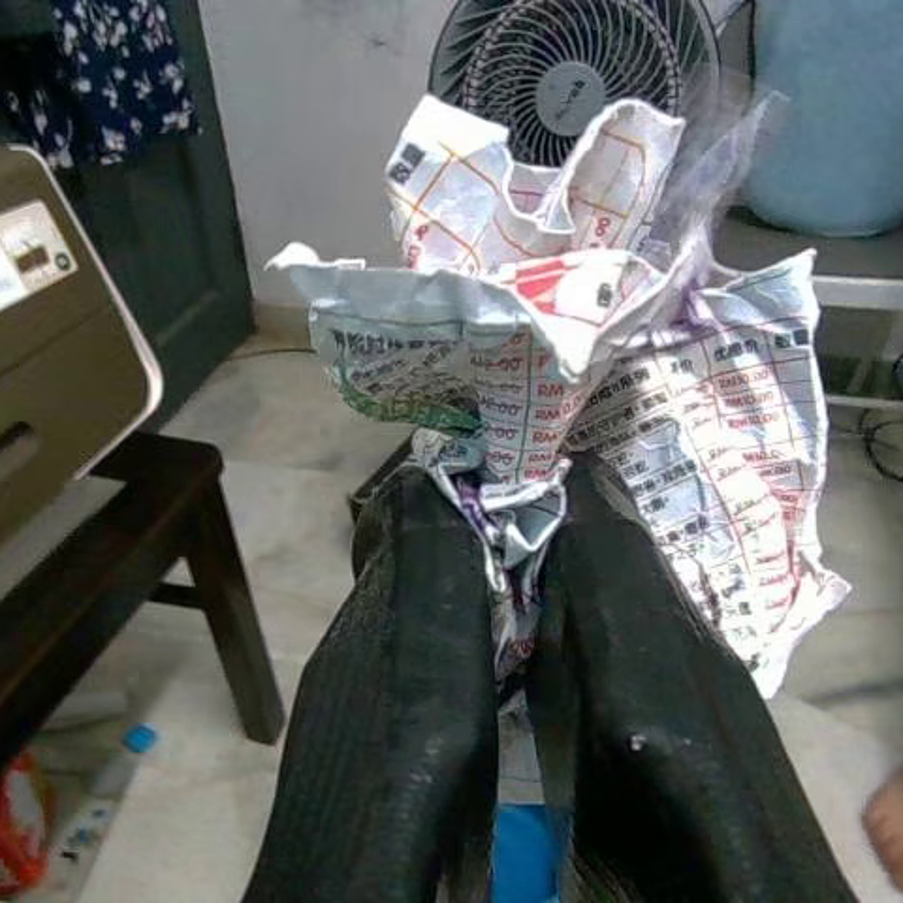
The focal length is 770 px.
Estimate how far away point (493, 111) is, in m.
0.684
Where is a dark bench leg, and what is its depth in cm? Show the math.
Pixel: (224, 597)
Endpoints: (209, 622), (255, 609)
Span in pixels = √((255 − 209)² + (622 − 609)²) = 48 px
Actual span ≈ 4.7 cm
Depth = focal length × actual span / span in pixels = 770 × 4.7 / 48 = 75.4 cm
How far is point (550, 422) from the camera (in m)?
0.073
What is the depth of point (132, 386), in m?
0.560
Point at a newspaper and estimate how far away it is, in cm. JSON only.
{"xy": [550, 320], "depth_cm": 6.9}
